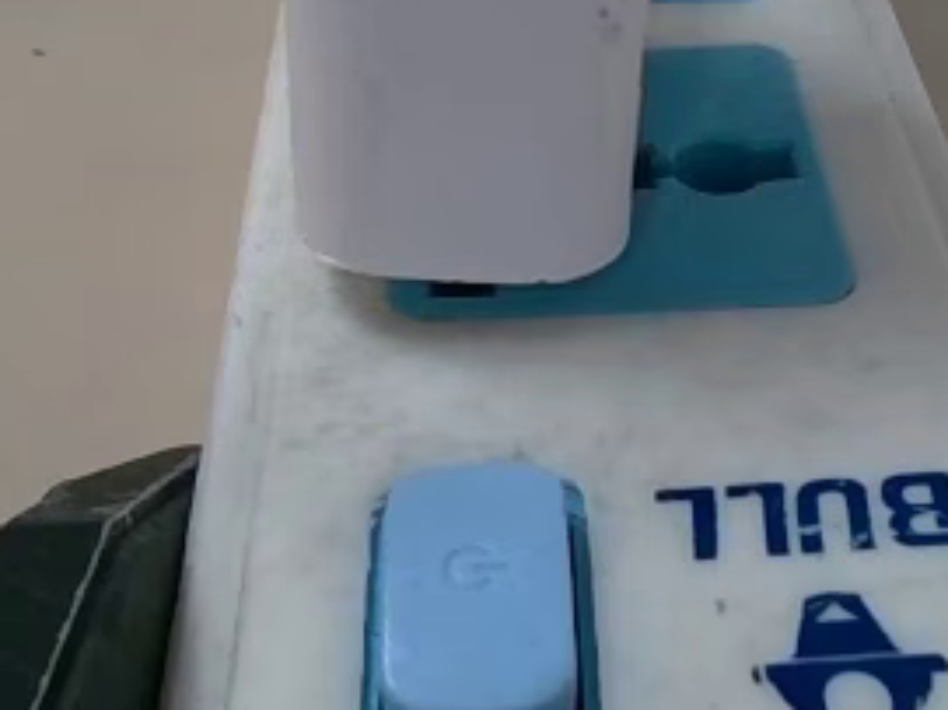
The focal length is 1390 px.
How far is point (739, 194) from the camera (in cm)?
9.7
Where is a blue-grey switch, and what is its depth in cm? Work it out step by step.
Location: (474, 603)
Edges: (373, 616), (576, 607)
Size in the image = sqrt((576 - 373)**2 + (616 - 607)**2) = 203 px
Actual size ~ 1.1 cm
Distance from the camera = focal length * actual size / size in the image = 1390 * 1.1 / 203 = 7.5 cm
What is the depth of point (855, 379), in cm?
8.6
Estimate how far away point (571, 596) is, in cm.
7.5
